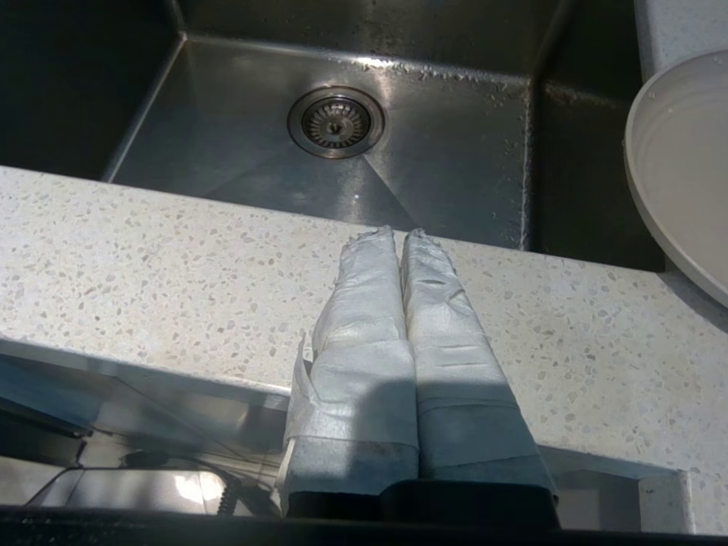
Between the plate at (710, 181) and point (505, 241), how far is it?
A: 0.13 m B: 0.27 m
B
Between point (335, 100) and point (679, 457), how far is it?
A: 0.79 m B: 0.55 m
B
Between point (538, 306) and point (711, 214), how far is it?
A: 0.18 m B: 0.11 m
B
